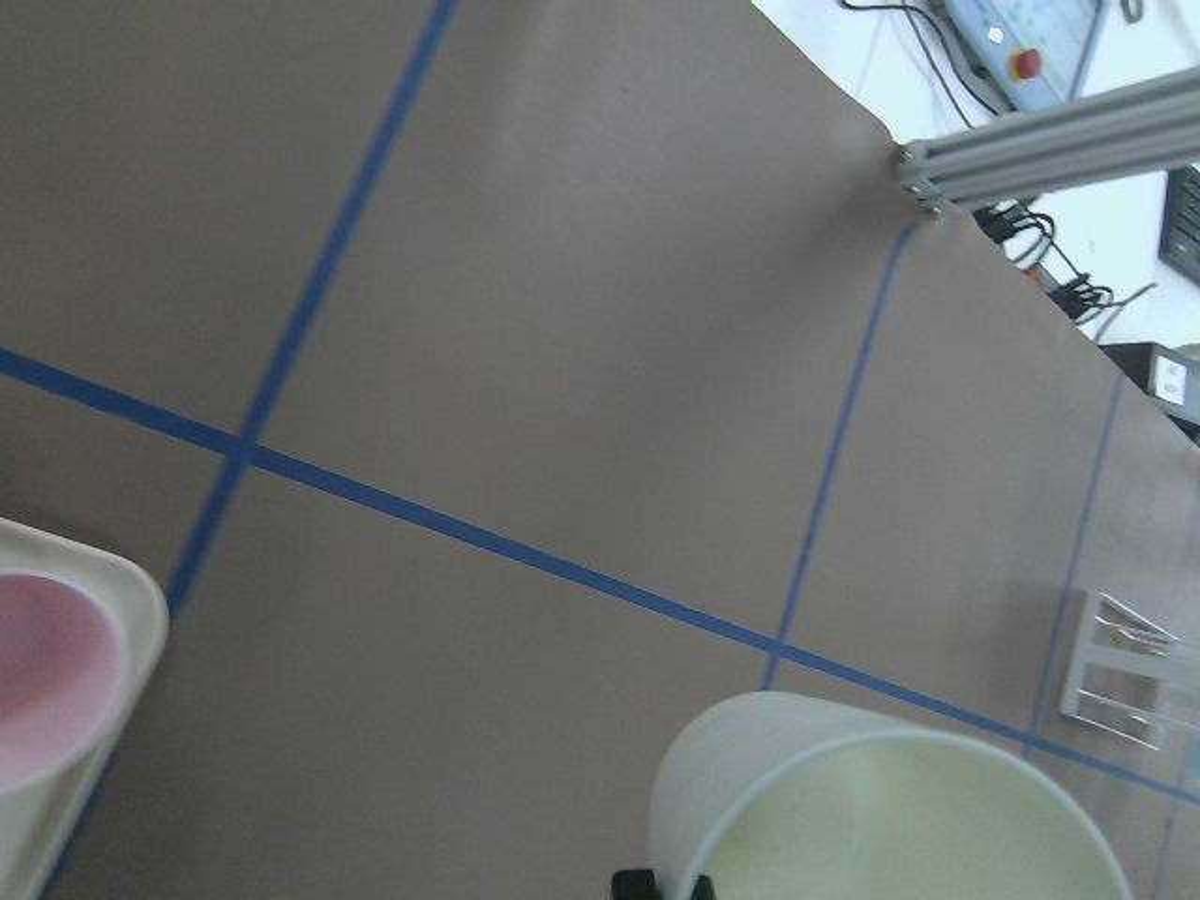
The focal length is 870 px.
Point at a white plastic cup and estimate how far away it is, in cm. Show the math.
Pixel: (827, 779)
Endpoints: (653, 795), (1067, 795)
Apparent size = 1067 - 653 = 414 px
Actual size: about 9.9 cm
Distance from the camera = focal length * actual size / apparent size = 870 * 9.9 / 414 = 20.8 cm
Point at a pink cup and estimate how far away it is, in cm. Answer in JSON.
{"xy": [64, 657], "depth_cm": 34.1}
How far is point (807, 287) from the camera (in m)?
0.632
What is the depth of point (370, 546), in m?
0.446
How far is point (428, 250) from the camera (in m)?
0.458
